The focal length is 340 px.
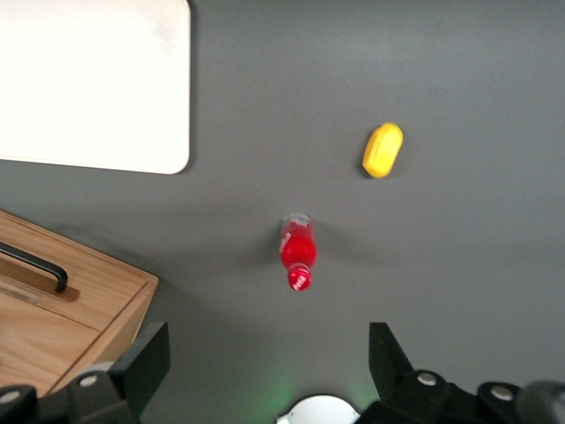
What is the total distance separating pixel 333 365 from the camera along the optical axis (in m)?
0.662

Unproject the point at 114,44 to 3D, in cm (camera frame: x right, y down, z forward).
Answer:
(-25.2, -24.5, 49.2)

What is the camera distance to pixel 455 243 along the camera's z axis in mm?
588

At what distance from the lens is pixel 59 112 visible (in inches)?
20.45

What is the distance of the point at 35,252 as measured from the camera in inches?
20.30

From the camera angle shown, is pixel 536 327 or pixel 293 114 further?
pixel 536 327

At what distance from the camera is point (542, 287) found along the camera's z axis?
0.614 metres

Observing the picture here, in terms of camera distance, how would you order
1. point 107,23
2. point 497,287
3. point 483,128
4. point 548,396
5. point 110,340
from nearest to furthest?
1. point 548,396
2. point 110,340
3. point 107,23
4. point 483,128
5. point 497,287

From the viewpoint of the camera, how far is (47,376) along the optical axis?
360mm

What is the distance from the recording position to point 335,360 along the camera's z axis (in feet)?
2.159

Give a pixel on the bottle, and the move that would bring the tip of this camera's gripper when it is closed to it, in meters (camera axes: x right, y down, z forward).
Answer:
(297, 252), offset (0.024, -0.001, 0.289)

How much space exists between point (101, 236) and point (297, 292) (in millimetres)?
353

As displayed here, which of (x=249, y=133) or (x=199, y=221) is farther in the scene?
(x=199, y=221)

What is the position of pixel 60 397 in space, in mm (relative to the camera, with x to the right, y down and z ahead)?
(-65, 54, 97)

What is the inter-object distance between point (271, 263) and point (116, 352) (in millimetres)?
275

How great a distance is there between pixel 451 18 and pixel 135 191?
55.0cm

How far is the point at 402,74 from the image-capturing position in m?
0.508

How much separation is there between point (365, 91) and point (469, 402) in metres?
0.488
